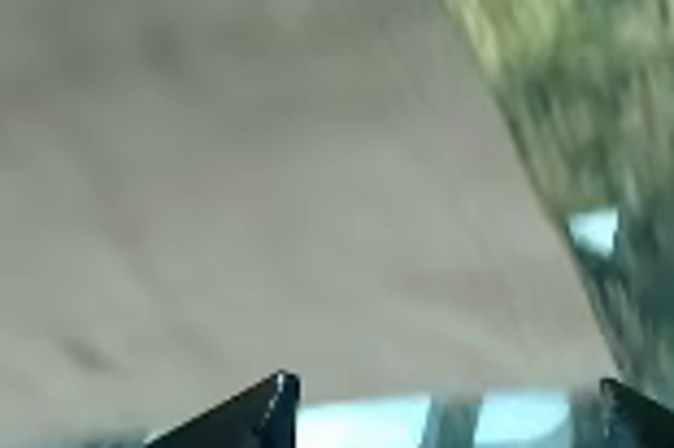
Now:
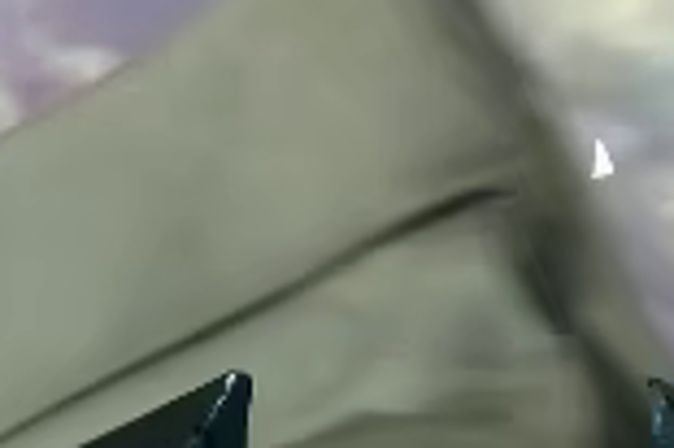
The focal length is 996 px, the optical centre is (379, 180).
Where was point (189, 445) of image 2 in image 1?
on the gripper
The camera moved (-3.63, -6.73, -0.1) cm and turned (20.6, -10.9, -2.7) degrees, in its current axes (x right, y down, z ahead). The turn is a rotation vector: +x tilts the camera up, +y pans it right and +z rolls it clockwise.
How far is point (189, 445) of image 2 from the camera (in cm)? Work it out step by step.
In image 1: it moves with the camera, so can't triangulate
Estimated depth ≈ 16.0 cm
